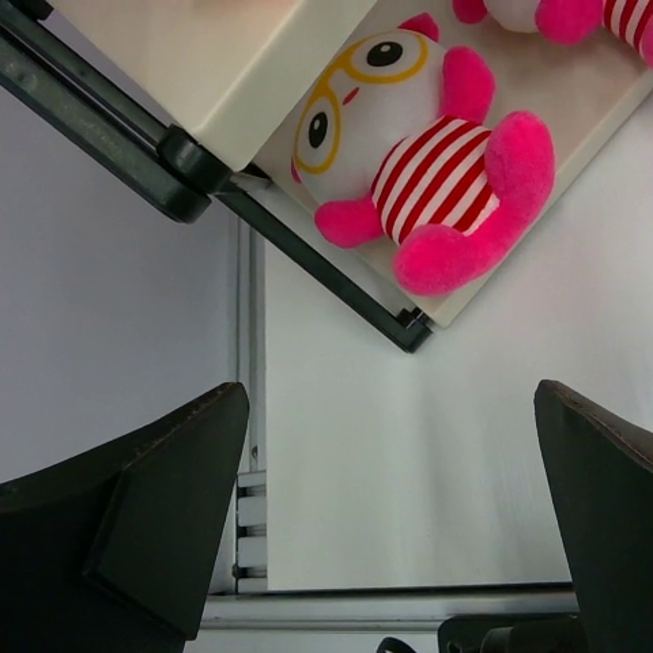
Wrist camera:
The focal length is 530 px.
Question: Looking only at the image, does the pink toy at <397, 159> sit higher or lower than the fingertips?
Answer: higher

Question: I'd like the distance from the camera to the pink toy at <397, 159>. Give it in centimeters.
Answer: 29.9

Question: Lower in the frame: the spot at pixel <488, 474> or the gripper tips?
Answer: the spot at pixel <488, 474>

